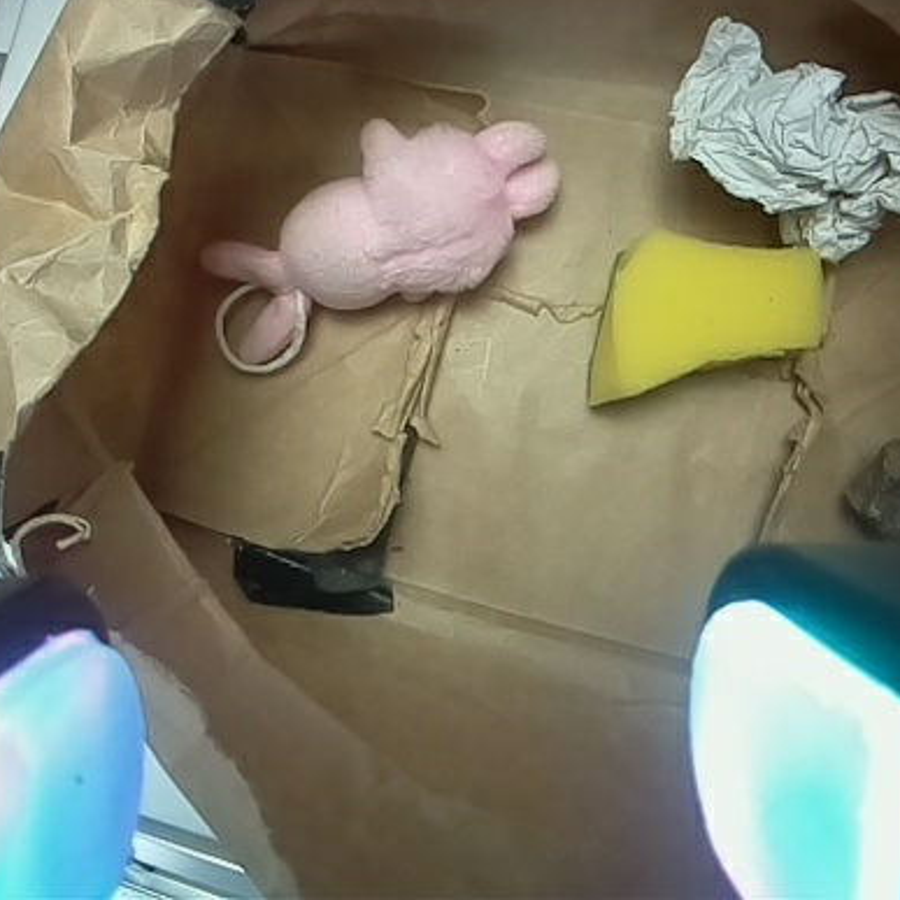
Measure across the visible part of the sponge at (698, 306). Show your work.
True size: about 3.7 cm
Endpoints: (678, 233), (715, 368)
Size in the image = sqrt((715 - 678)^2 + (368 - 233)^2) = 140 px
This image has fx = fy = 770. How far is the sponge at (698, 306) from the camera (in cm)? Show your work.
Distance = focal length * true size / size in the image = 770 * 3.7 / 140 = 20.4 cm
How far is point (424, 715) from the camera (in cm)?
20.4
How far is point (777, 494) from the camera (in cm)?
21.5
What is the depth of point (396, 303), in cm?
23.8
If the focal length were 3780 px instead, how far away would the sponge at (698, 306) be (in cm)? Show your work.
Distance = focal length * true size / size in the image = 3780 * 3.7 / 140 = 99.9 cm
